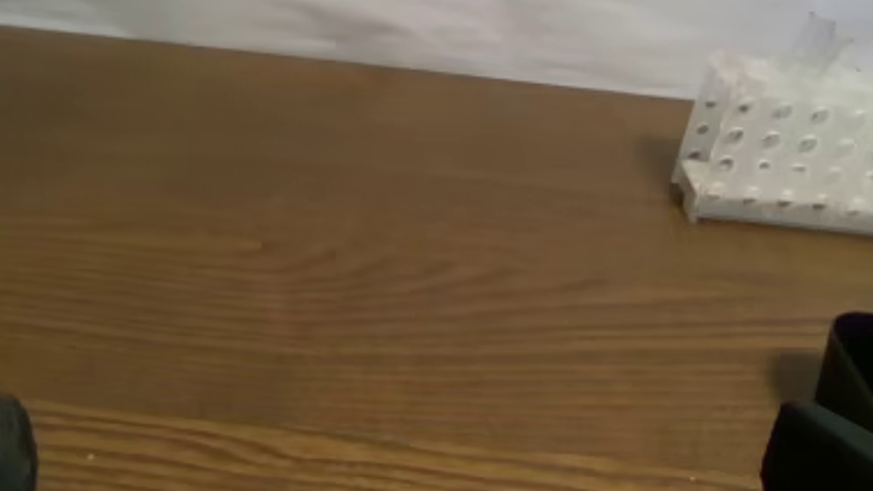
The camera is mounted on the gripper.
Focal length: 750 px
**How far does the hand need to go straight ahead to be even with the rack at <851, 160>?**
Around 33.8 centimetres forward.

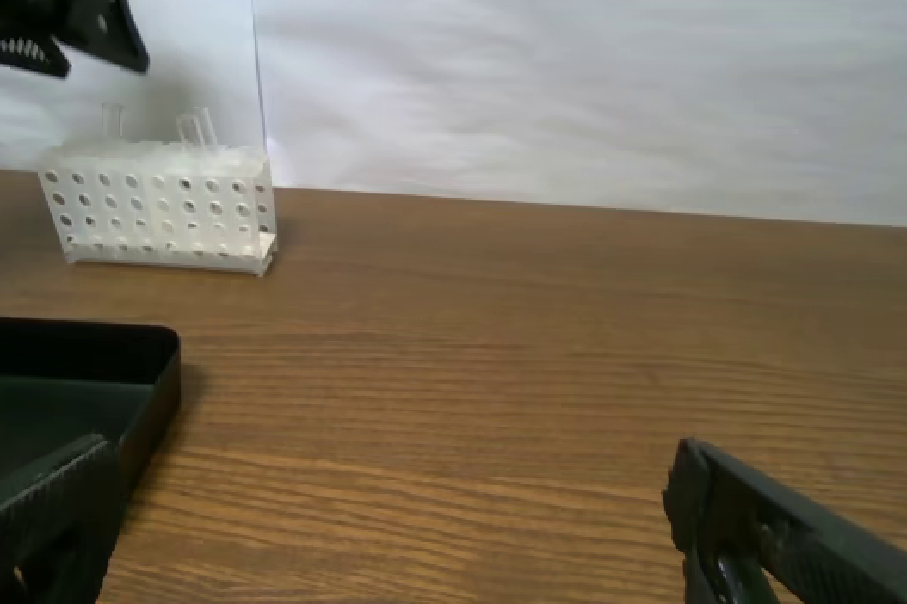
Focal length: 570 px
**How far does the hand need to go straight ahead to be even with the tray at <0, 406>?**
Around 19.2 centimetres forward.

